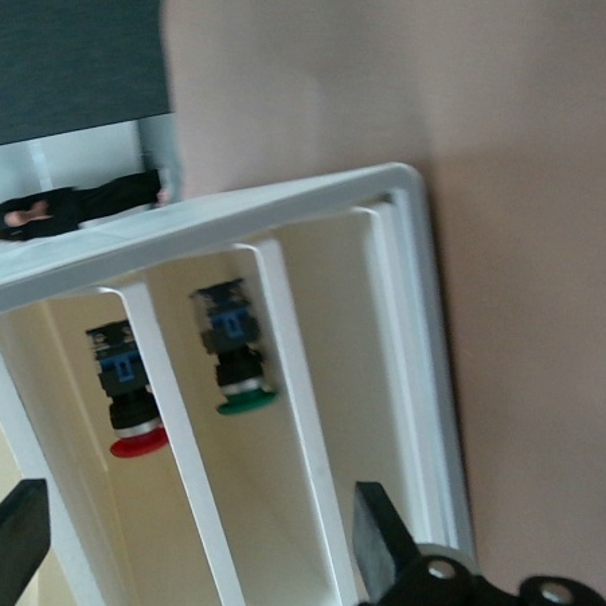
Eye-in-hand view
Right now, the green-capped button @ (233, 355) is 6.0 inches from the gripper tips.
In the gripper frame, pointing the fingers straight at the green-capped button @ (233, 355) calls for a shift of 0.4 inches to the right and 0.9 inches up.
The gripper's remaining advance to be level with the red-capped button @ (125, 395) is 5.2 inches.
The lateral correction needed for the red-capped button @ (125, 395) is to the left.
